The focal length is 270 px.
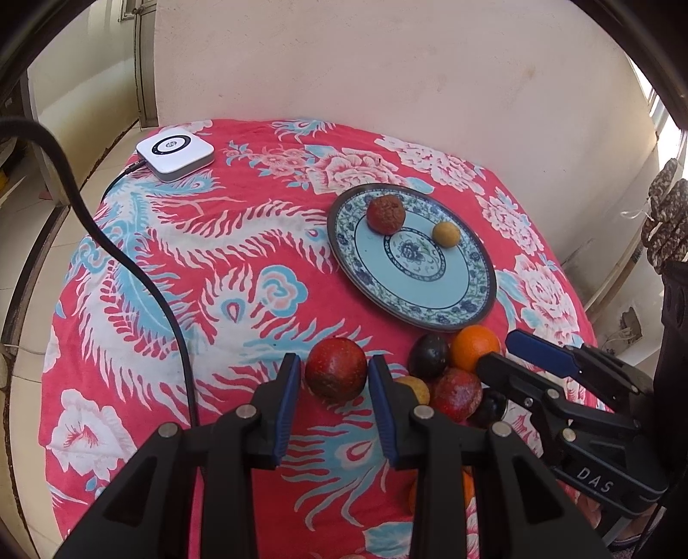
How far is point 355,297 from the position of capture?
0.550 ft

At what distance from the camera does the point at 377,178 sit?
0.820ft

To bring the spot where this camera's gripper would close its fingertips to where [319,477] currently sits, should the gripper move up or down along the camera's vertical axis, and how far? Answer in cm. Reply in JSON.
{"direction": "down", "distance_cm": 5.5}

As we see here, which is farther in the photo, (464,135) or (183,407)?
(464,135)

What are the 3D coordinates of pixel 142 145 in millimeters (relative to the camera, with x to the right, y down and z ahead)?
(-198, -155, 189)

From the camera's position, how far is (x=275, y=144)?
249mm

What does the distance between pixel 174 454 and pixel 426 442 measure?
0.07 meters

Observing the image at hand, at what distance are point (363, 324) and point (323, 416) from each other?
0.06m

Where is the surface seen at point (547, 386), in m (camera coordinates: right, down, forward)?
(0.106, 0.045, 0.092)

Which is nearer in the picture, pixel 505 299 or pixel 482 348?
pixel 482 348

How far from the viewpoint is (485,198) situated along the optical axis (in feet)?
1.02

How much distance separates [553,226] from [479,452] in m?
0.85

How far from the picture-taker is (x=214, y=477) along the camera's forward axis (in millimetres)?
49

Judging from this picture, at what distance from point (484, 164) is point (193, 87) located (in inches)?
18.88

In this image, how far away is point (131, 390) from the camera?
0.10 metres

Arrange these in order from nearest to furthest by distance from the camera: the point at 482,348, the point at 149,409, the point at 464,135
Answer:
the point at 149,409
the point at 482,348
the point at 464,135

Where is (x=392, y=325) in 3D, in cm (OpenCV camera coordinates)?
(3.8, 2.0, 16.3)

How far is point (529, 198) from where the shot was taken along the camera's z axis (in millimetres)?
461

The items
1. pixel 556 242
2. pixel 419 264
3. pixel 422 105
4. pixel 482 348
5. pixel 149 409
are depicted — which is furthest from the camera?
pixel 556 242

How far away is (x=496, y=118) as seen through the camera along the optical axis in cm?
29.7

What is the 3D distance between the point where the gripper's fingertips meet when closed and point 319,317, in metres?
0.03

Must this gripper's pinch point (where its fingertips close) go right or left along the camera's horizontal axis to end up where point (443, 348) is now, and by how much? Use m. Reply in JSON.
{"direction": "right", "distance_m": 0.063}

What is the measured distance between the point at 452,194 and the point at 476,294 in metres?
0.16

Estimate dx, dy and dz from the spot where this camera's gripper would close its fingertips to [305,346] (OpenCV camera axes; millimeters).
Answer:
(-15, -6, 13)

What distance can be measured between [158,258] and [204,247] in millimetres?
35

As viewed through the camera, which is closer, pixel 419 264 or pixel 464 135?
pixel 419 264

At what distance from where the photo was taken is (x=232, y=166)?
21.6 cm
